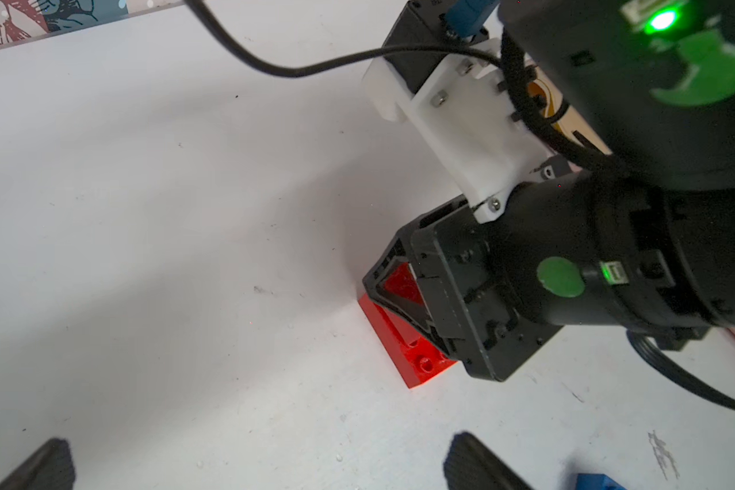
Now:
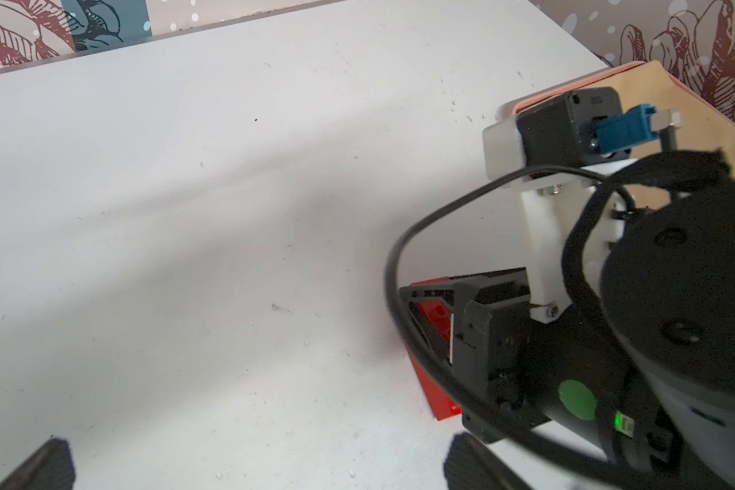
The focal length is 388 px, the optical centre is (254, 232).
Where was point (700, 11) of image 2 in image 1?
out of view
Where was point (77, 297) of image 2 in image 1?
[51, 286]
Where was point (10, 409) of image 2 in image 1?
out of view
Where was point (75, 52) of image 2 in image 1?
[47, 33]
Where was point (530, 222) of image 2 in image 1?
moved
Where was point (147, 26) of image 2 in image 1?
[122, 3]
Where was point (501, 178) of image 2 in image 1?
moved
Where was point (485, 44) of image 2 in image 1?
hidden
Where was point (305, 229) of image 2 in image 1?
[289, 208]
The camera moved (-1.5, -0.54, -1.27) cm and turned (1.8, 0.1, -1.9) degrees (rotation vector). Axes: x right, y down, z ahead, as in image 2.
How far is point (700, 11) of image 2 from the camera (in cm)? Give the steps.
In image 1: out of view, so can't triangulate
Estimated depth ≈ 46.5 cm
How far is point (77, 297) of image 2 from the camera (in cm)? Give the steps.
In image 1: (51, 286)
Lens distortion: small
Corrected for the turn = (51, 286) rotated by (-1.8, -0.1, 1.9) degrees = (47, 292)
Shift in x = 47 - 77 = -30 px
Pixels from centre = 47 - 254 = -207 px
Depth = (focal length · move right - pixels from centre · move ahead) / shift = (388 · (-1.5) - (-207) · (-1.27)) / (-30) = (-582 - 262.89) / (-30) = -844.89 / (-30) = 28.2 cm
